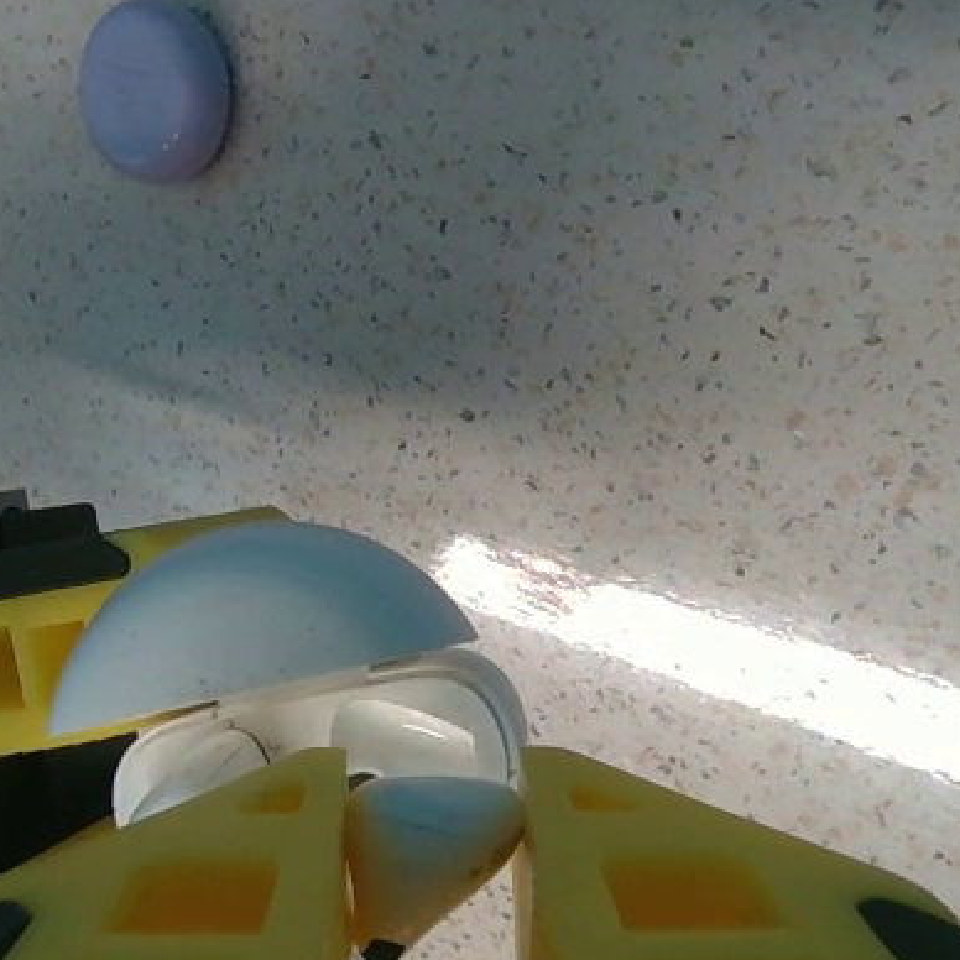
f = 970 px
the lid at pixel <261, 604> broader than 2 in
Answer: No
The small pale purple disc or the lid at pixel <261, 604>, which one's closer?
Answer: The lid
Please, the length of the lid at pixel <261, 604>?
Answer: 1.4 in
